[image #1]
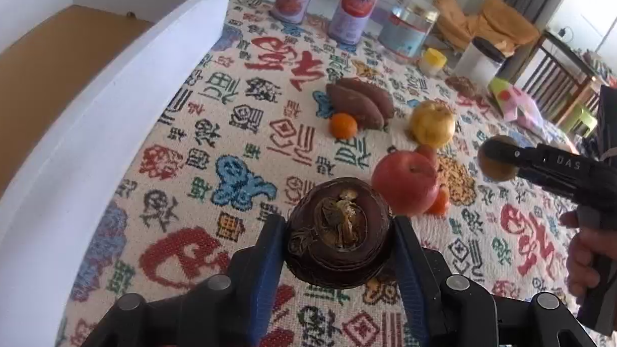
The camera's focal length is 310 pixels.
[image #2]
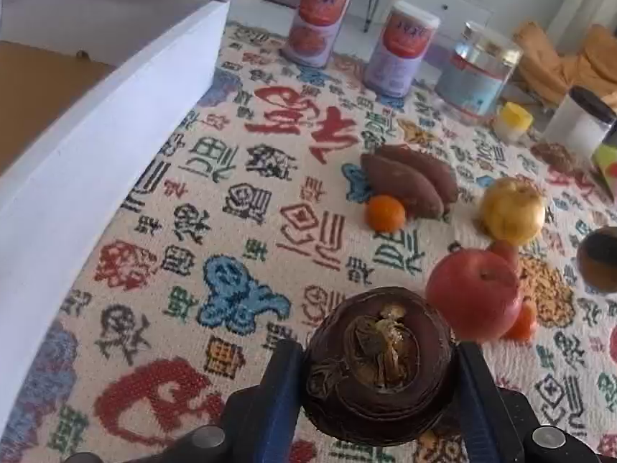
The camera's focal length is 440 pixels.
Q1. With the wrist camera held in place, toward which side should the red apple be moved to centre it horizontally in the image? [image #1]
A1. Left

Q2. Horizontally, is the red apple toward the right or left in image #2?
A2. Right

